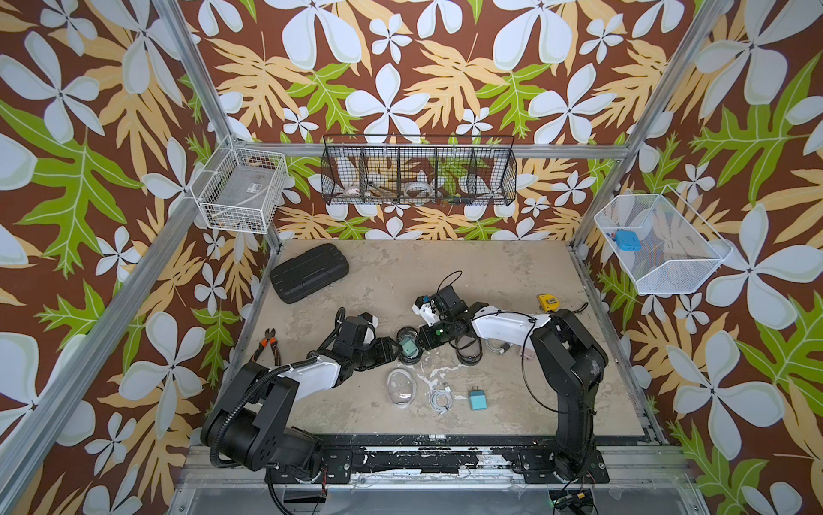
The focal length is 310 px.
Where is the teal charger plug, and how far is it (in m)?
(478, 398), 0.851 m
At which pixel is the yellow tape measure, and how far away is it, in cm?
(550, 303), 103.7 cm
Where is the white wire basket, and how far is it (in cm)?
(243, 190), 87.1 cm
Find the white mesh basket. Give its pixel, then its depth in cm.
(679, 251), 78.1 cm
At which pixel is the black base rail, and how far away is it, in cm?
(311, 459), 65.6 cm
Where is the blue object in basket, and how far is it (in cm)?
(626, 239), 87.5 cm
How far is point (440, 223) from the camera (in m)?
1.204
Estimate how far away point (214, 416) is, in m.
0.449
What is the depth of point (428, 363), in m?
0.926
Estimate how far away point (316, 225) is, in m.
1.210
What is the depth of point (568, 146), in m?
0.949
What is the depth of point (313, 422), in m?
0.827
